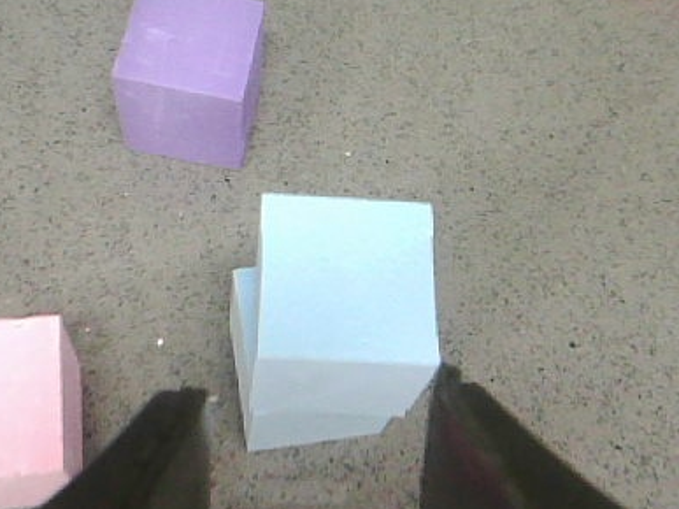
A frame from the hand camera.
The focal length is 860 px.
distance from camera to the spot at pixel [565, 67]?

49 cm

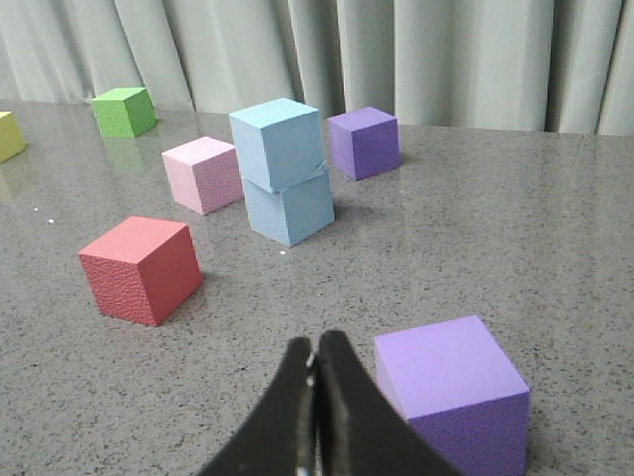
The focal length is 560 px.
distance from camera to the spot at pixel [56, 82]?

108 cm

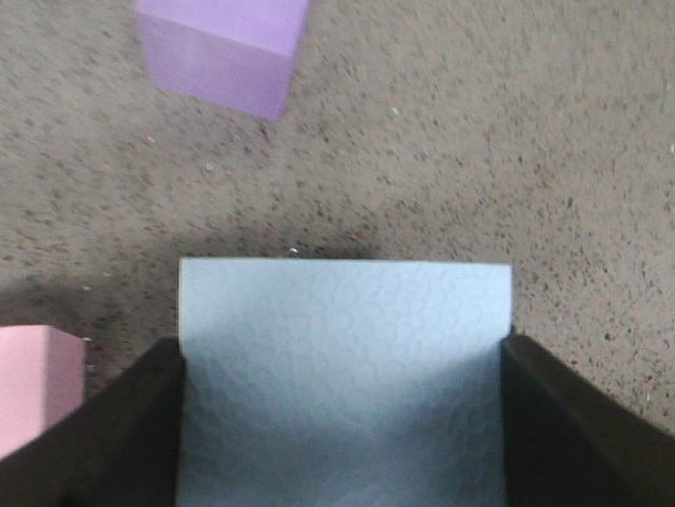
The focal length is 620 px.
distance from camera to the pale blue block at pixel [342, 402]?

11 cm

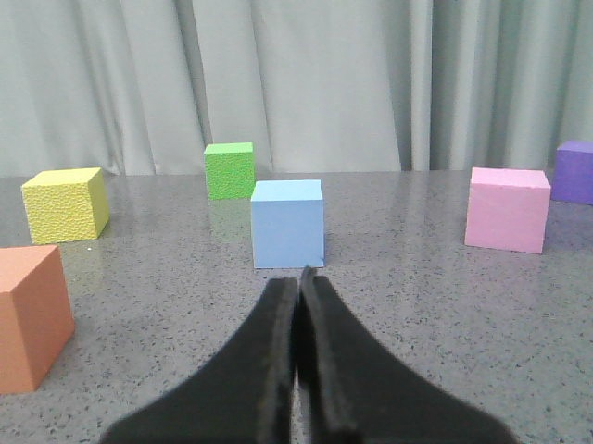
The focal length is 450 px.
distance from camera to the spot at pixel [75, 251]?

44 cm

